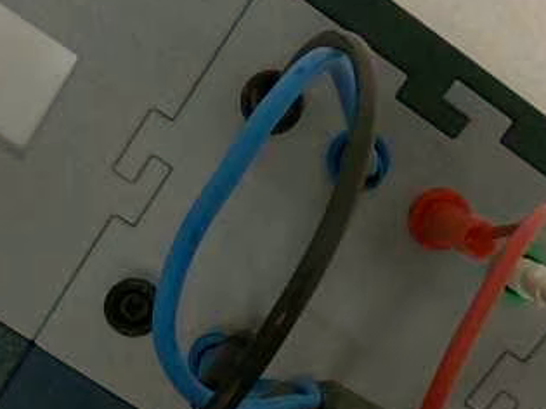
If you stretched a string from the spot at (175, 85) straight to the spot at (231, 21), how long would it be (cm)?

About 1.8 centimetres.

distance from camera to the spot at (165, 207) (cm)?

About 16.7 centimetres.

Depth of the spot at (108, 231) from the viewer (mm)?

About 168 millimetres.

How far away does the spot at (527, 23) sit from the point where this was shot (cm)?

About 24.7 centimetres.

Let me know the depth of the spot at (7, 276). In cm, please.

About 16.9 centimetres.

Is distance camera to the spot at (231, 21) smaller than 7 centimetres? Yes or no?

No.

